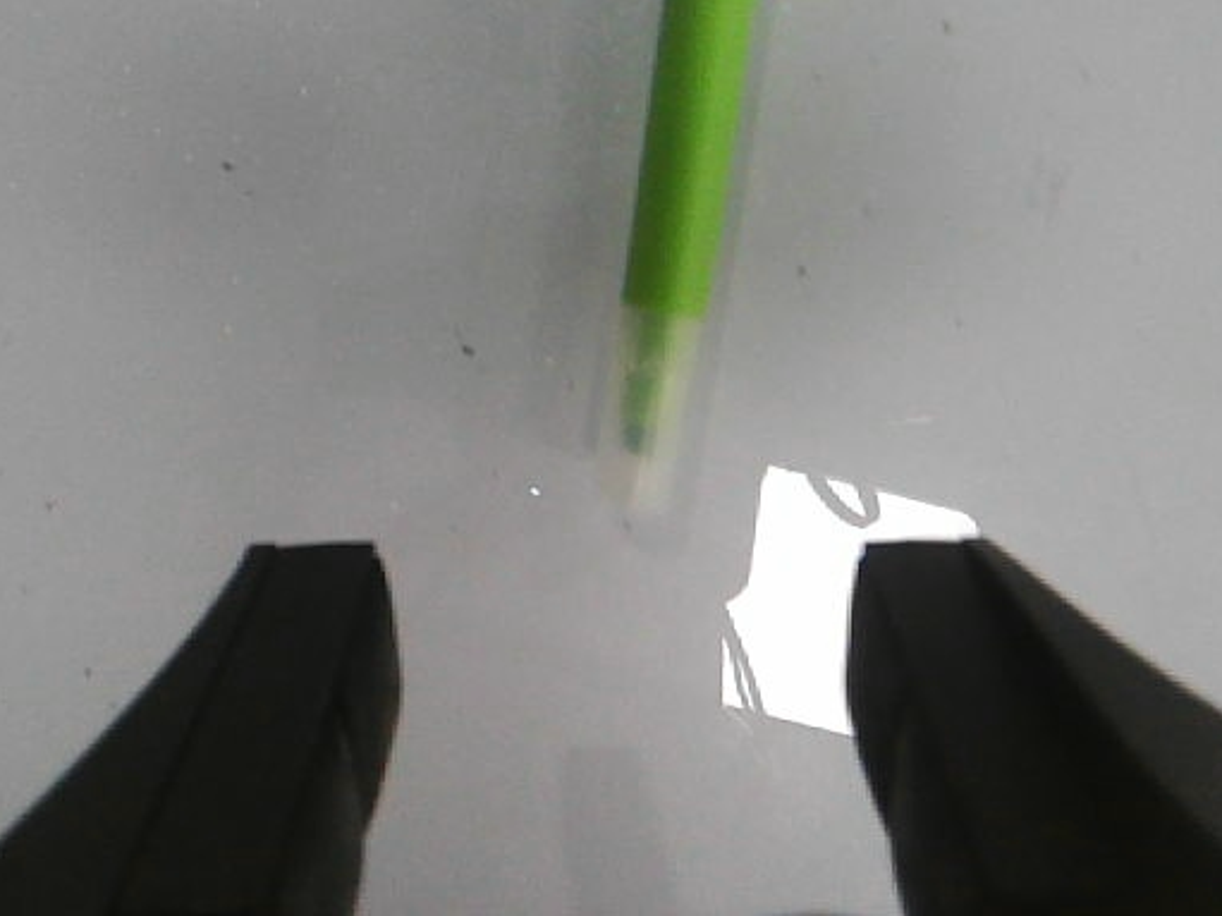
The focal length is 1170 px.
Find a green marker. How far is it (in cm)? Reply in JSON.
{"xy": [682, 175], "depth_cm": 20.7}
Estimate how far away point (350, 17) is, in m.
0.218
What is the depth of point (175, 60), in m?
0.221
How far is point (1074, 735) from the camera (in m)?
0.082
